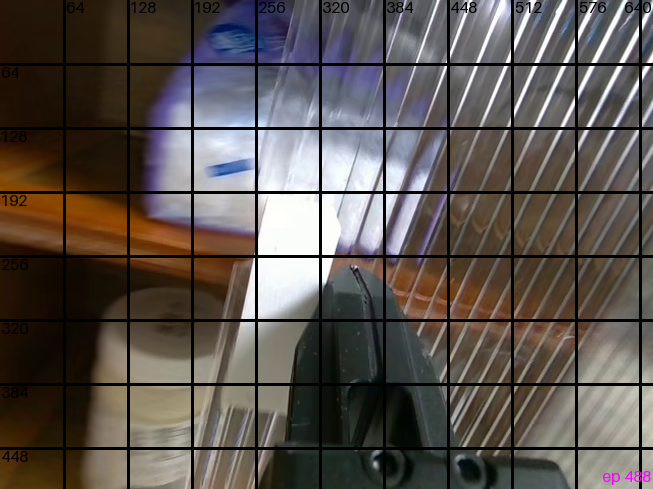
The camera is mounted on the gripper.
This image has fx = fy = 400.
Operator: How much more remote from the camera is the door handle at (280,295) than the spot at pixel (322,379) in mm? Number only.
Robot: 27
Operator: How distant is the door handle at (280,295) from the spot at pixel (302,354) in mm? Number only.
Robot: 25
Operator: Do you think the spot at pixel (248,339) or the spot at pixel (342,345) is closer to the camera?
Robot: spot at pixel (342,345)
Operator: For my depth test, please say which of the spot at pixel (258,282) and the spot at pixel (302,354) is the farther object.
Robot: spot at pixel (258,282)
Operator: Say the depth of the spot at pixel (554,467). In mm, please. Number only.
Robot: 60
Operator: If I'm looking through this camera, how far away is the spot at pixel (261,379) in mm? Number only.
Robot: 103
